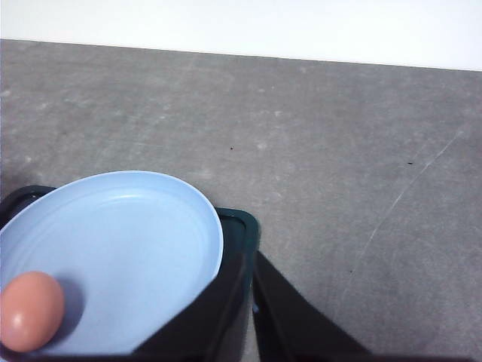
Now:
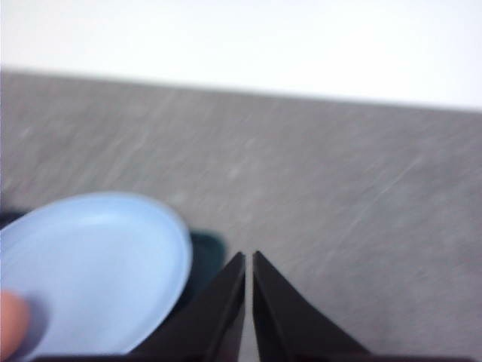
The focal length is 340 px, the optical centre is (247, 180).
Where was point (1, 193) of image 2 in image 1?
[22, 170]
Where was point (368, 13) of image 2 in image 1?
out of view
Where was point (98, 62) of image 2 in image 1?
[114, 30]
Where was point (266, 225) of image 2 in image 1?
[300, 203]
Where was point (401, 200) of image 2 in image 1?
[447, 174]
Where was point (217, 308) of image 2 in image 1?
on the gripper
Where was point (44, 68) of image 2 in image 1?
[59, 38]
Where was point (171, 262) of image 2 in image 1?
[202, 243]
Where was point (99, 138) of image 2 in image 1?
[119, 111]
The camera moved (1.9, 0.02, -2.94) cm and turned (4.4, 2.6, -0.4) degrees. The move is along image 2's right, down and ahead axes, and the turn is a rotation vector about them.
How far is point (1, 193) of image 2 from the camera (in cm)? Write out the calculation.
Match in image 1: (22, 170)
Lens distortion: small
With the camera's turn undone = (22, 170) rotated by (-4.4, -2.6, 0.4) degrees = (-1, 195)
Shift in x = -1 − 1 = -2 px, too small to triangulate
Estimated depth ≈ 41.4 cm
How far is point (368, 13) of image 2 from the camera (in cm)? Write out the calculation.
Match in image 1: out of view, so can't triangulate
Estimated depth ≈ 59.4 cm
